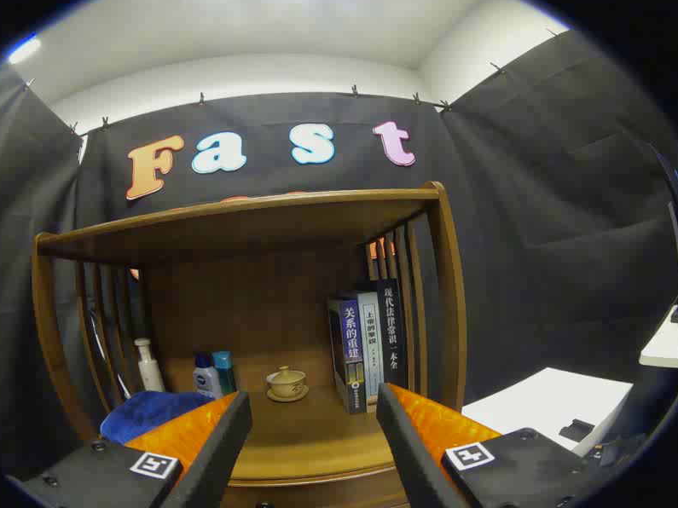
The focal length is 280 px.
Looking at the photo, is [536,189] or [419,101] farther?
[419,101]

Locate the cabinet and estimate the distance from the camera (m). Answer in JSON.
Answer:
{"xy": [259, 303], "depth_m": 0.623}

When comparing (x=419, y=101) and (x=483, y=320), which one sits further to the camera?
(x=419, y=101)

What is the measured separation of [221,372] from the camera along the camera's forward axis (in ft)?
1.620

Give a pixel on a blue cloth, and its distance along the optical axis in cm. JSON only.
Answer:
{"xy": [148, 412], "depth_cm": 31.7}

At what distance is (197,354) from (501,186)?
1459 mm

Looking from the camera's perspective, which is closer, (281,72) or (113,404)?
(113,404)

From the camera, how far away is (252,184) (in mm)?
1064

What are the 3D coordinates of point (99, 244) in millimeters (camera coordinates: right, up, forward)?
(-343, 28, 294)

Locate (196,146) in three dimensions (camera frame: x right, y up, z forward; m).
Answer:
(-0.611, 0.572, 1.044)

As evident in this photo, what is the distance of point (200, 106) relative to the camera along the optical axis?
43.45 inches

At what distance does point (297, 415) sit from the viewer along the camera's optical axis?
451mm

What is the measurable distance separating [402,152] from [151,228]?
1.274 meters

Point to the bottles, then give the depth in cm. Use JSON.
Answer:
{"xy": [208, 376], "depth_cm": 49.0}

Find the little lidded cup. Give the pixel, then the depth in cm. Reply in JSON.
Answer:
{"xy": [286, 383], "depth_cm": 50.8}

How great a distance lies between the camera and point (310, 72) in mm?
1384

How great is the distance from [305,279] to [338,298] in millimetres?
170

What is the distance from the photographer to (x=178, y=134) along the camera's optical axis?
40.88 inches

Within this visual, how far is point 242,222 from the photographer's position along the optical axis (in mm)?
351

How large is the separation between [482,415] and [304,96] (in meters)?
1.689

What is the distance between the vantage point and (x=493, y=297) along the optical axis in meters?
1.075

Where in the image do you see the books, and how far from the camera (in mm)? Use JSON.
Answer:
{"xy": [368, 342], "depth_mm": 453}
